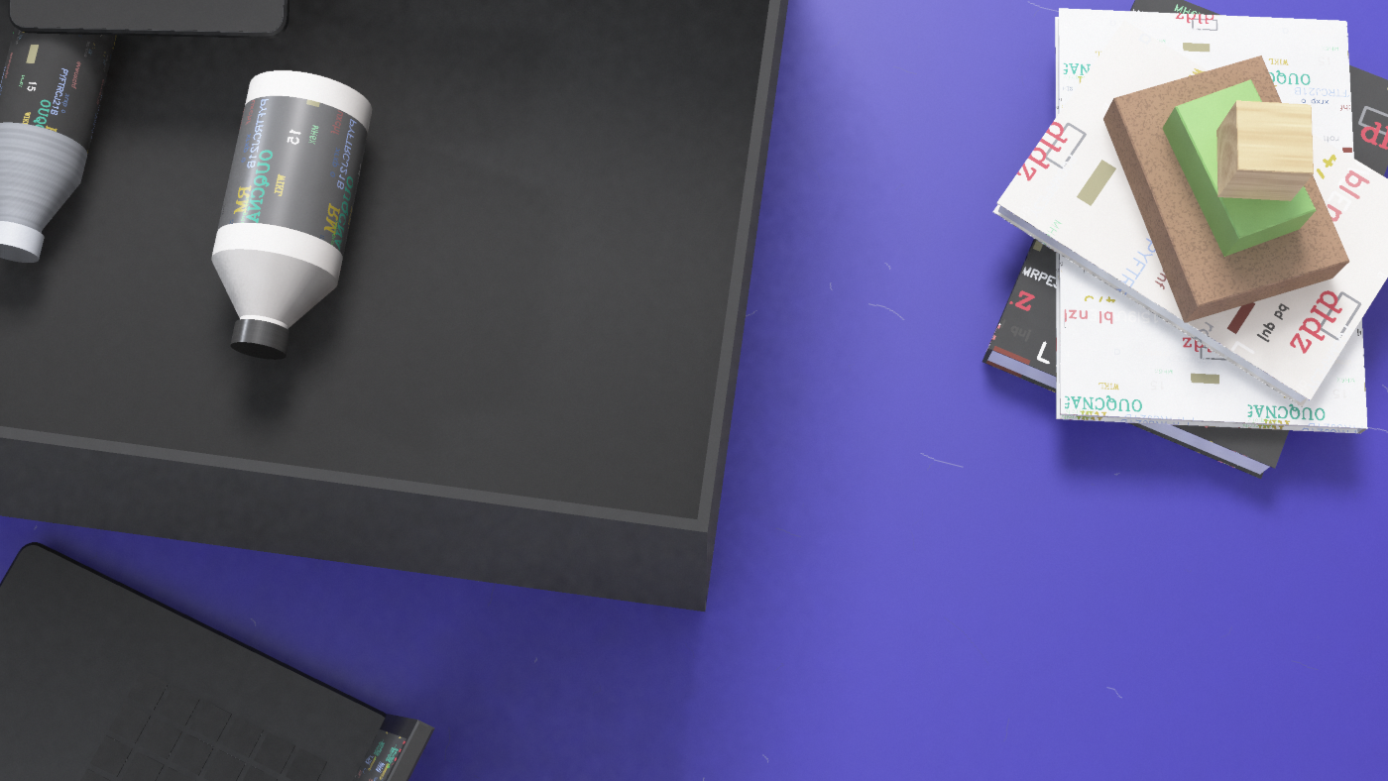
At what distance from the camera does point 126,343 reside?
103.0cm

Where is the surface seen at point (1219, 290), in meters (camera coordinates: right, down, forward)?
(0.273, -0.052, 0.955)

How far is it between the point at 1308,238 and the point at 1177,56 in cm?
13.2

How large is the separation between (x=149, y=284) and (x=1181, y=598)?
598 mm

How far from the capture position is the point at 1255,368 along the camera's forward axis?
3.216 ft

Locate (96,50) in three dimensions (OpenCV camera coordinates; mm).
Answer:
(-337, -192, 1037)

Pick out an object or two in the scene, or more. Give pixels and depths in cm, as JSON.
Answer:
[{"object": "block", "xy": [1264, 151], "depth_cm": 90.5}]

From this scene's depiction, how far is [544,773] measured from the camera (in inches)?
38.15

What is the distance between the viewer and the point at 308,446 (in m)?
1.014

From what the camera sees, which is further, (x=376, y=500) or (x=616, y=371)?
(x=616, y=371)

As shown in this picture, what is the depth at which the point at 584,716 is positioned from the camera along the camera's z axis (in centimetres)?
97.7

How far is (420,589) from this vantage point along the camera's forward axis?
995 mm

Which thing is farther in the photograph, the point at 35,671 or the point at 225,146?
the point at 225,146

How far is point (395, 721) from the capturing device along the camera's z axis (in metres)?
0.888

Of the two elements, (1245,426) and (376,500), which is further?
(1245,426)

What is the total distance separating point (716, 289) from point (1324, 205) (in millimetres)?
329

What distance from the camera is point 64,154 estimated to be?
40.00 inches

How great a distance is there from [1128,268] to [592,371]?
298 mm
